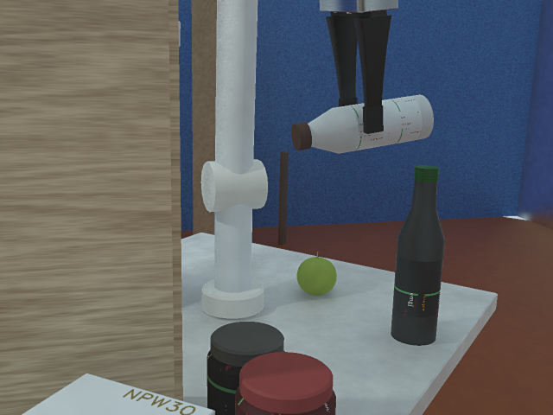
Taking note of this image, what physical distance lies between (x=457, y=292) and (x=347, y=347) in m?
0.288

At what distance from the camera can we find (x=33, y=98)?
0.373m

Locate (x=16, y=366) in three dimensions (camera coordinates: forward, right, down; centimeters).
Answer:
(40.8, -17.6, 10.8)

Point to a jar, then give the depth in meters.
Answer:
(285, 386), 0.449 meters

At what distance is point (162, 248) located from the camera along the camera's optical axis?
41.6 cm

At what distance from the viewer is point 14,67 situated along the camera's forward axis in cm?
36.6

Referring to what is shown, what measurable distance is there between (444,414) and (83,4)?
76.32 inches

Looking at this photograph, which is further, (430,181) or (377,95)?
(430,181)

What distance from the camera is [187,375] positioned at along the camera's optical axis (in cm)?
69.7

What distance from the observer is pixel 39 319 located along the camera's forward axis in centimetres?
40.5

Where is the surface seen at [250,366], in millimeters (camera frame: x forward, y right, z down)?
(478, -21, 126)

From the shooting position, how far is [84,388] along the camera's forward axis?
373 mm

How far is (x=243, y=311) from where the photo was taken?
0.848 m

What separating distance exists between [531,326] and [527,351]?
10.94 inches

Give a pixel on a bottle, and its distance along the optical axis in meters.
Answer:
[419, 264], 0.763 meters

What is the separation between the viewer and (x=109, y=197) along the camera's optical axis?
399mm

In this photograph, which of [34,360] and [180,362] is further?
[180,362]

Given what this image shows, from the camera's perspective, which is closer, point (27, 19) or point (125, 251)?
point (27, 19)

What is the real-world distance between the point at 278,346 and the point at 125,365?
14.9 centimetres
